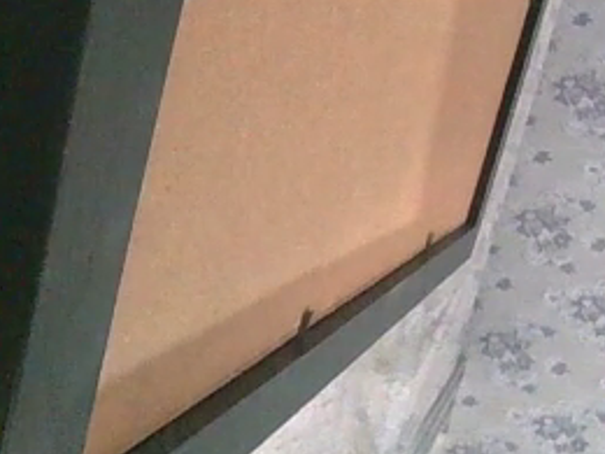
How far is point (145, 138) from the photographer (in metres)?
0.112

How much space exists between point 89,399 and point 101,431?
2.5 cm

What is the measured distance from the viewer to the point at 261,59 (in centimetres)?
16.4

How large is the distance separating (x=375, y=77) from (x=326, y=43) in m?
0.045

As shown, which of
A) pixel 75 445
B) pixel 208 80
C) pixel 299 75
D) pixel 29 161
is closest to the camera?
pixel 29 161

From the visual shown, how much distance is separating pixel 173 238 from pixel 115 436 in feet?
0.111

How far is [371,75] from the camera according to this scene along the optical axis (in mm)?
232

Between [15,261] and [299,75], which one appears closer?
[15,261]

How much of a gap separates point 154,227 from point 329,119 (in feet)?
0.253

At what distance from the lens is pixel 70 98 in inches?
3.67

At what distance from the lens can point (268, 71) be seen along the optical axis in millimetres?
168

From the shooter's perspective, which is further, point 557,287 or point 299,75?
point 557,287

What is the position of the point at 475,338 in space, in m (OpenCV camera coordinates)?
(0.153, 0.098, 0.818)

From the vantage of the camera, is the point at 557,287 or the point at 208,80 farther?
the point at 557,287

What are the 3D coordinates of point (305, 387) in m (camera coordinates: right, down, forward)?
(0.001, 0.043, 0.247)

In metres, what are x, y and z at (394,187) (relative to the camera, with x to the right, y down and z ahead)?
(0.029, -0.013, 0.294)

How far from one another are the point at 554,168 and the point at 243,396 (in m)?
0.605

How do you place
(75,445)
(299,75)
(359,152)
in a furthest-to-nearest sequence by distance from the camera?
(359,152) > (299,75) > (75,445)

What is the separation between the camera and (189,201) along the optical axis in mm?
154

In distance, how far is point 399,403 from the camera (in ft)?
1.748

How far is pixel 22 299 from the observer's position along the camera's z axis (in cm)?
9.8

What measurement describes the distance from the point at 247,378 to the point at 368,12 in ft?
0.293

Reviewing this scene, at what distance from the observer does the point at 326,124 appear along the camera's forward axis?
8.31 inches
